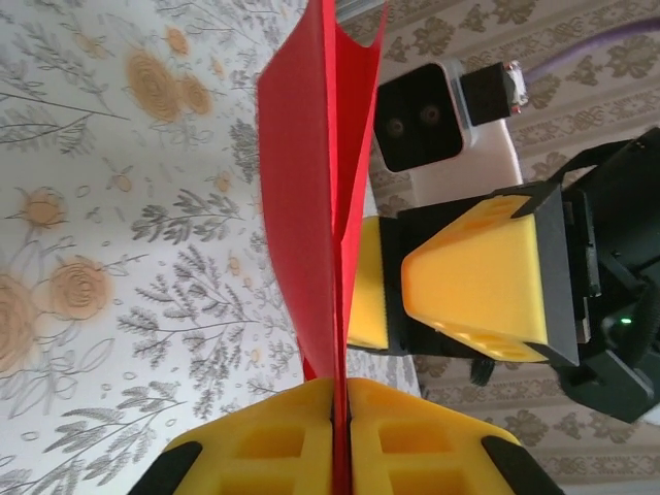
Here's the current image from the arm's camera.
The estimated depth of the point at (81, 464) from the camera is 0.17 m.
The camera's distance to the point at (238, 39) is greater than its distance to the point at (526, 193) by 0.24 m.
A straight line from the point at (219, 462) to the point at (398, 69) would be 0.75 m long.
